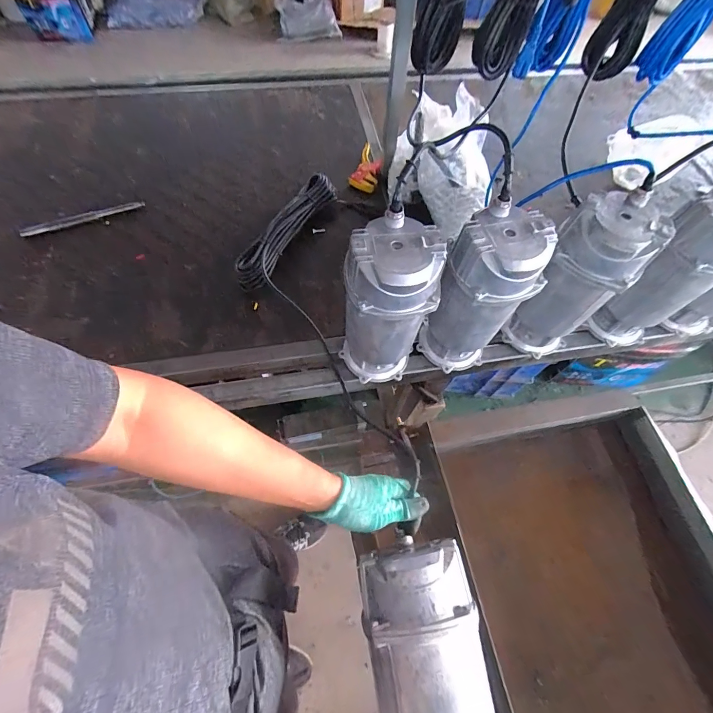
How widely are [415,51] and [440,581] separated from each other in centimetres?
76.9

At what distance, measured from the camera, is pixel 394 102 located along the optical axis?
0.821 metres

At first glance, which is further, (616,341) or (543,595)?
(616,341)

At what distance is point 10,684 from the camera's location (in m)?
0.152

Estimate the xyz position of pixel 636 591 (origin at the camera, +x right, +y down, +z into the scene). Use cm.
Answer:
(47.9, 40.1, 62.9)

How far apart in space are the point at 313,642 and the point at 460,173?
1.457 meters

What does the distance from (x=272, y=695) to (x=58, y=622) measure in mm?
281

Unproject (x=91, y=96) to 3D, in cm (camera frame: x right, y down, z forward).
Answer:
(-82.5, -81.0, 114.7)

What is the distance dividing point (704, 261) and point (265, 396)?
74.2 cm

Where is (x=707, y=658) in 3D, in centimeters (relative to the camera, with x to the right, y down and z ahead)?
(55.3, 47.5, 57.9)

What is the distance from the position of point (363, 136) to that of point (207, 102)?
1.798 feet

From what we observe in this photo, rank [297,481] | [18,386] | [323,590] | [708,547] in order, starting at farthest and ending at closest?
[323,590], [708,547], [297,481], [18,386]

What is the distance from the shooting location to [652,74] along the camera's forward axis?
640 mm

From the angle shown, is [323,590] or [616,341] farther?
[323,590]

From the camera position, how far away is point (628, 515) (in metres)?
0.685

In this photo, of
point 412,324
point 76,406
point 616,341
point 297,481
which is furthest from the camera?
point 616,341

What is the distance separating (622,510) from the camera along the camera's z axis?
2.269ft

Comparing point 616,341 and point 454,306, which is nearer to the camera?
point 454,306

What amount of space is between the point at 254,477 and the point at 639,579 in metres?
0.690

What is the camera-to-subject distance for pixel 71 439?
0.942 feet

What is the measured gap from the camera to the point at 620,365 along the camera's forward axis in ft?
4.724

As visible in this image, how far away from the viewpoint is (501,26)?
1.818 feet

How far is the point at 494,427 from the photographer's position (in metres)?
0.669
